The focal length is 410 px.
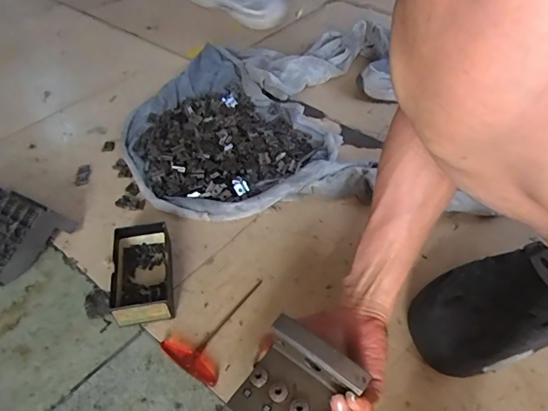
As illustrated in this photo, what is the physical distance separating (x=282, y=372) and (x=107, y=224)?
38.3 cm

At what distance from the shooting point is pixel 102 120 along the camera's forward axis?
0.82 m

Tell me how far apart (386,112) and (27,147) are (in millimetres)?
665

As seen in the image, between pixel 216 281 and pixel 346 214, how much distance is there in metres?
0.22

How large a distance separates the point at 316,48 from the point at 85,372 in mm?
818

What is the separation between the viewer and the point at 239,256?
57.1 cm

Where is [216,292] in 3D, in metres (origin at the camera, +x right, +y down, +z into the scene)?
(-0.074, 0.113, 0.526)

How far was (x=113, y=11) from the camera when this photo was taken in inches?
45.80

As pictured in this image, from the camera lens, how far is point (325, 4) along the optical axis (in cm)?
119.0

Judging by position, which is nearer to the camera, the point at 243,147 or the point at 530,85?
the point at 530,85

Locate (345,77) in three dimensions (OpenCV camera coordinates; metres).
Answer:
(0.151, -0.267, 0.899)

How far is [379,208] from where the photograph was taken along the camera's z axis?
1.401 feet

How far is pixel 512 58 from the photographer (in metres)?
0.16

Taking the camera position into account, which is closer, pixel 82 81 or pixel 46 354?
pixel 46 354

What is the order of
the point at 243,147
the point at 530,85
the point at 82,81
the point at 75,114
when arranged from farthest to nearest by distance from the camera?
the point at 82,81 > the point at 75,114 > the point at 243,147 > the point at 530,85

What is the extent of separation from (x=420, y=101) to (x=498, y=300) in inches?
13.12

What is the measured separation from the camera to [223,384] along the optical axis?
1.453 ft

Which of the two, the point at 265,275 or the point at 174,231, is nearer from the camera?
the point at 265,275

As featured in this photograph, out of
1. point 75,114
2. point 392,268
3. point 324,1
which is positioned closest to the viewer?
point 392,268

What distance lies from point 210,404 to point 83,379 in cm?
14.8

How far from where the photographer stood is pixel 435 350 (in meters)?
0.43

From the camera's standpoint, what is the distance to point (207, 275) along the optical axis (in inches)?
21.49

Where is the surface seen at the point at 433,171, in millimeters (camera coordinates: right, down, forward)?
(154, -32, 407)
